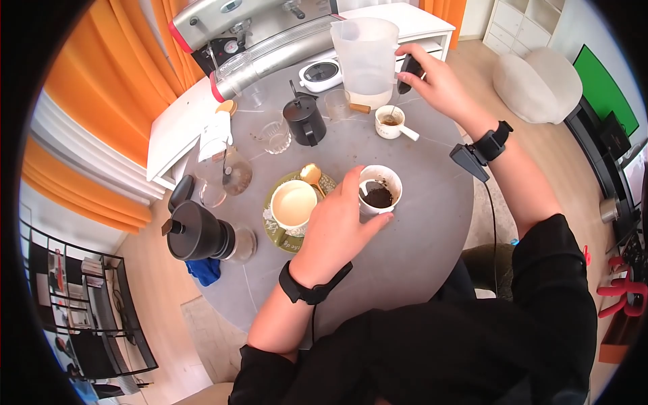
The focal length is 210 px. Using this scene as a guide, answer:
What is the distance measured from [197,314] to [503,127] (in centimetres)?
163.8

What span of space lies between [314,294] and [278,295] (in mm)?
61

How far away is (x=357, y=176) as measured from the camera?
26.5 cm

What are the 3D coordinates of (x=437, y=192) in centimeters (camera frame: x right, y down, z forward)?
(19.7, -3.0, 39.4)

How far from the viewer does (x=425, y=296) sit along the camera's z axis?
1.133 ft

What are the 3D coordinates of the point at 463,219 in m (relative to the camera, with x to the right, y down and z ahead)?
(0.248, 0.023, 0.369)

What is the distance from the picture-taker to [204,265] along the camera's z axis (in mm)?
358

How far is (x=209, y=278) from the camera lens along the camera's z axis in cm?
37.5

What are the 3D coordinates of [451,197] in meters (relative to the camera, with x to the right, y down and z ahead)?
(0.227, -0.021, 0.386)

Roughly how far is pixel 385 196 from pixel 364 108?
220 millimetres

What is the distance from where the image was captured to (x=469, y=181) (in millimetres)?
384

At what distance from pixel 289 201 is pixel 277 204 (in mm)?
41

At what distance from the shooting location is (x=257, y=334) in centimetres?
26.0

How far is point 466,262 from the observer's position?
54.8 centimetres

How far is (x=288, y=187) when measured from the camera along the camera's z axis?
368mm

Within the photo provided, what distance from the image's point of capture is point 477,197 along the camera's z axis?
1001mm

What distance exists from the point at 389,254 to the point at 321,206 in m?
0.19
